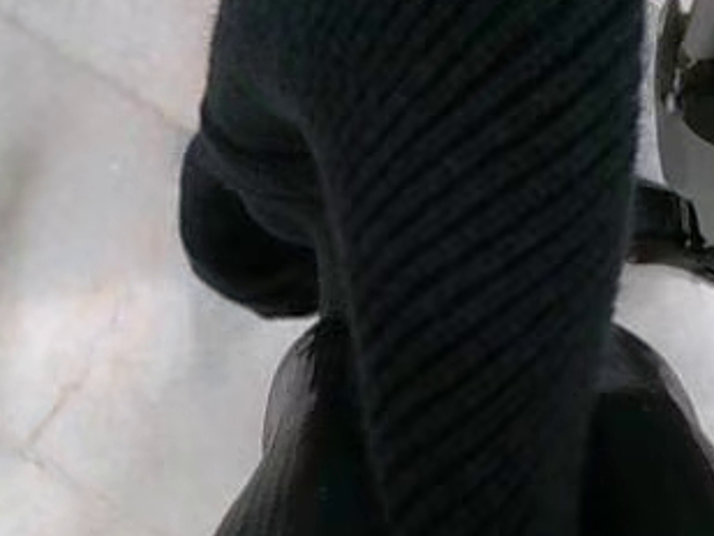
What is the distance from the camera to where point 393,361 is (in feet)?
0.20

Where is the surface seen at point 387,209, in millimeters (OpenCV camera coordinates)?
(2, -4, 61)

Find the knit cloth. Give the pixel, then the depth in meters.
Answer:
[458,211], 0.059 meters

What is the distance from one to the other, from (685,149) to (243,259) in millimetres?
467

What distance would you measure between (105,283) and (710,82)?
54.5 centimetres

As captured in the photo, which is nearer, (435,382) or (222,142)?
(435,382)

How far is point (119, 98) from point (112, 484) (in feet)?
1.10

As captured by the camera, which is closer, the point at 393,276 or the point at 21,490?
the point at 393,276

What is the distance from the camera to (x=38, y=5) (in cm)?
87.2

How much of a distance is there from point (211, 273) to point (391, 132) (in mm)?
69

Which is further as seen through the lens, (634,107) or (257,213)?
(257,213)

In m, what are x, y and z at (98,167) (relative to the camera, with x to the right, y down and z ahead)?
(-0.226, -0.088, 0.840)

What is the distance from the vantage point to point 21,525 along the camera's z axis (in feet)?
2.62

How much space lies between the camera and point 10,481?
804 mm

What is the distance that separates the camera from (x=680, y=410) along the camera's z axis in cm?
7.4

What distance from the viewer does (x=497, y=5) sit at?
2.23 inches

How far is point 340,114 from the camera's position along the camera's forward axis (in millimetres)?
64

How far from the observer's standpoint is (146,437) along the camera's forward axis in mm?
798
